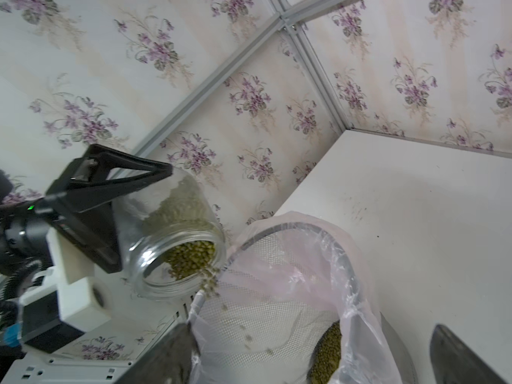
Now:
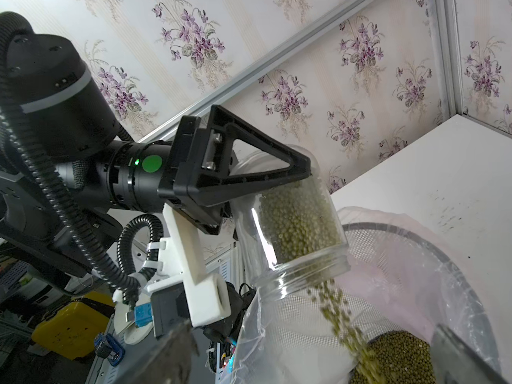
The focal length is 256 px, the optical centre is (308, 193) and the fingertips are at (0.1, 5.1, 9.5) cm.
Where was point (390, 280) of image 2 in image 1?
[306, 273]
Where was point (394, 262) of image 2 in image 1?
[300, 254]
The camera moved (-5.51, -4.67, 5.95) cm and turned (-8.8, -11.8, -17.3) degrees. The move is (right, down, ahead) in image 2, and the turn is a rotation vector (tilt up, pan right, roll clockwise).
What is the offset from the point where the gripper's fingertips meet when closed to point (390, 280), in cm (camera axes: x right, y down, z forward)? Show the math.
In image 1: (306, 273)
Lens distortion: small
With the camera's turn undone = (306, 273) rotated by (8.8, 11.8, 17.3) degrees = (340, 236)
Disparity in x = 340 - 390 = -50 px
Pixels from centre = 340 - 308 = 32 px
Depth = (focal length * move right - pixels from centre * move ahead) / disparity = (256 * (-5.51) - 32 * 5.95) / (-50) = (-1410.56 - 190.4) / (-50) = -1600.96 / (-50) = 32.0 cm
Right of the camera: about 10.3 cm
Down from the camera: about 10.2 cm
Offset = (right, down, depth) - fingertips = (10.3, 10.2, 32.0) - (0.1, 5.1, 9.5) = (10.2, 5.1, 22.5) cm
Would the fingertips close on that exact spot? no
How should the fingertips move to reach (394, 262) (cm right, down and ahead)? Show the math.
In image 1: (300, 254)
Lens distortion: small
With the camera's turn undone = (300, 254) rotated by (8.8, 11.8, 17.3) degrees = (340, 217)
Disparity in x = 340 - 394 = -54 px
Pixels from centre = 340 - 308 = 32 px
Depth = (focal length * move right - pixels from centre * move ahead) / disparity = (256 * (-5.51) - 32 * 5.95) / (-54) = (-1410.56 - 190.4) / (-54) = -1600.96 / (-54) = 29.6 cm
Right of the camera: about 10.0 cm
Down from the camera: about 7.5 cm
Offset = (right, down, depth) - fingertips = (10.0, 7.5, 29.6) - (0.1, 5.1, 9.5) = (9.9, 2.4, 20.1) cm
Would the fingertips close on that exact spot? no
